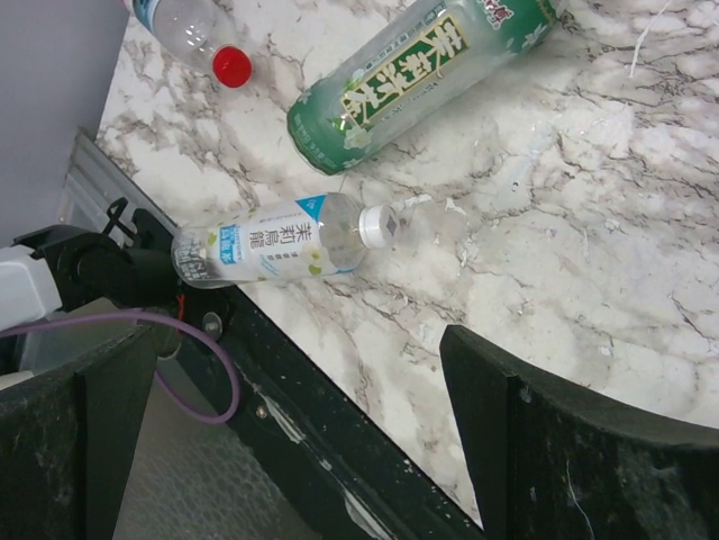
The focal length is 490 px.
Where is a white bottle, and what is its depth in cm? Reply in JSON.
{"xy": [283, 241], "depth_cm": 35.7}
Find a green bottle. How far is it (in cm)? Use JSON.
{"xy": [452, 39], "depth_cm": 27.6}
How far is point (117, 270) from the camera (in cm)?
44.8
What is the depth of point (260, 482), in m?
0.47
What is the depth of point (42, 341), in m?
0.78
